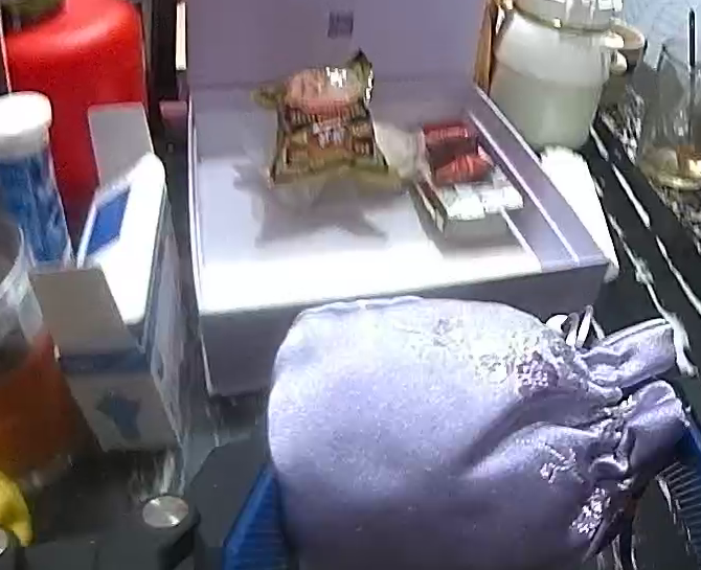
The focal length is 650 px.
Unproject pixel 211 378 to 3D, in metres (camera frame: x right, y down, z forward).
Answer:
(-0.071, 0.047, 0.318)

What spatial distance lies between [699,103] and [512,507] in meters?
0.469

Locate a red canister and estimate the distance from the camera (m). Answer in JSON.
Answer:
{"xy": [83, 74], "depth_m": 0.289}

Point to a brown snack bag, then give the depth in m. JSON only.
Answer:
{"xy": [321, 128], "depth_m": 0.376}

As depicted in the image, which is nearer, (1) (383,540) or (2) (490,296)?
(1) (383,540)

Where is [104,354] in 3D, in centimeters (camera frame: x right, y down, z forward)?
(-10.2, 2.9, 24.9)

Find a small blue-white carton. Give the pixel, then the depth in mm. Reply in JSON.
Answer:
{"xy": [123, 303], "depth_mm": 246}

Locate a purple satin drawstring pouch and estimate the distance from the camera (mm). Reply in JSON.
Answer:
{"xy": [459, 450], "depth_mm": 87}

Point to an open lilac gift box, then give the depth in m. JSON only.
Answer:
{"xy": [384, 241], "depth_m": 0.418}

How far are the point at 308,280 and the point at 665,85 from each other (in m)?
0.329

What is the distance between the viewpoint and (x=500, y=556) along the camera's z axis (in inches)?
3.43

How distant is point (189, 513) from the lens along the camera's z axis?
0.275 ft

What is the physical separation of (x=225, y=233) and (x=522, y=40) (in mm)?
264

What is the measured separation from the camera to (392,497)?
87mm

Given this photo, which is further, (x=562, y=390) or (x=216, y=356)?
(x=216, y=356)

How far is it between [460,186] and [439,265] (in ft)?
0.192

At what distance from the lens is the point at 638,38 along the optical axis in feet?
1.882

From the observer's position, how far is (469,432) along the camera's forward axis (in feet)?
0.286

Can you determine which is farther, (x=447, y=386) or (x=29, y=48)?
(x=29, y=48)

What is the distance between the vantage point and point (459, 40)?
1.512 ft

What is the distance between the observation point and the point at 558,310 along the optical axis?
1.139 ft

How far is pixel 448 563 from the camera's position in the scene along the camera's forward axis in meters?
0.088
